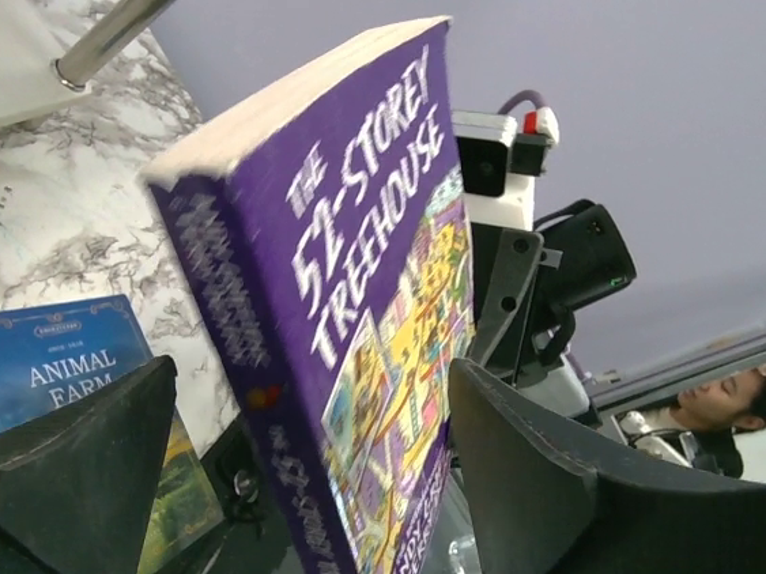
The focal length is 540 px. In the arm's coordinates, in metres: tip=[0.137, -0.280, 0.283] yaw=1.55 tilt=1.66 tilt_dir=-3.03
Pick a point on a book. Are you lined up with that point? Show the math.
Book: pixel (310, 204)
Spot straight below the gripper: (311, 370)
Error right in the image ≈ -0.042 m
Error up in the image ≈ -0.001 m
Image right, in the arm's axes = (cos(yaw), sin(yaw)) = (cos(1.55), sin(1.55)) = (0.021, 1.000)
Image up, in the arm's axes = (-sin(yaw), cos(yaw)) = (-1.000, 0.021)
Move = error right · image right + error up · image up = -0.042 · (0.021, 1.000) + (-0.001) · (-1.000, 0.021) = (0.000, -0.042) m
New position = tip + move = (0.137, -0.280) + (0.000, -0.042) = (0.137, -0.322) m
Distance to move = √(0.000² + (-0.042)²) = 0.042 m
Lined up (within 0.02 m)? 0.042 ≥ 0.02, so no
